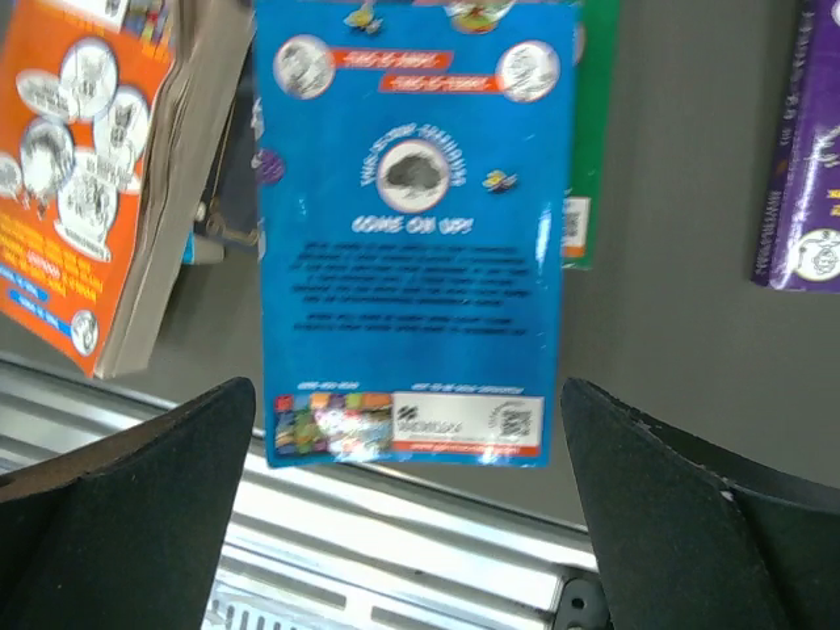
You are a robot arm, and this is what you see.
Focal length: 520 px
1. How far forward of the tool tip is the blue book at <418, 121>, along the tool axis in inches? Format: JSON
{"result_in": 5}
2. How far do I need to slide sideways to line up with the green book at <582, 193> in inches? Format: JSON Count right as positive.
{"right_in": 3}
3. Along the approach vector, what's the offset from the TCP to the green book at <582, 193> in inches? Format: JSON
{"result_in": 5}
